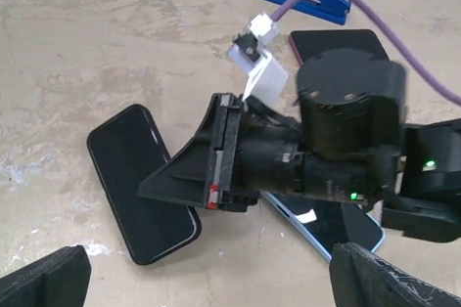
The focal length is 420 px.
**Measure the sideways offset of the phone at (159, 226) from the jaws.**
6.3 centimeters left

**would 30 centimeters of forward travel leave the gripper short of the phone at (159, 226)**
no

